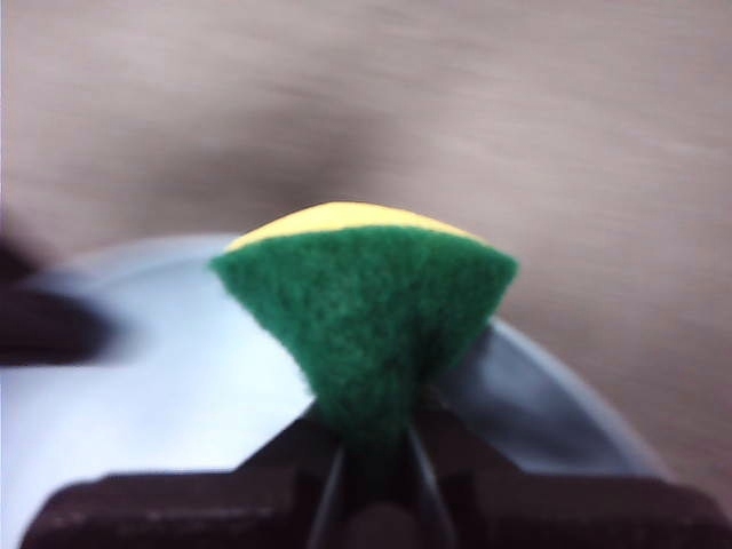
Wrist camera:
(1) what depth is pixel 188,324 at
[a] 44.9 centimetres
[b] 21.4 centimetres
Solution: b
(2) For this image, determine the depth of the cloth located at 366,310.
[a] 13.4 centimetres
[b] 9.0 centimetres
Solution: b
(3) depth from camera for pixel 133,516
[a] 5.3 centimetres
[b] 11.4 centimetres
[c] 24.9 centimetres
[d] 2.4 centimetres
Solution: a
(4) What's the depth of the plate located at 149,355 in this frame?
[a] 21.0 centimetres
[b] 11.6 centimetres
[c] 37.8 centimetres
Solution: a
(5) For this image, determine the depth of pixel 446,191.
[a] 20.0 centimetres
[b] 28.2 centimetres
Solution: b
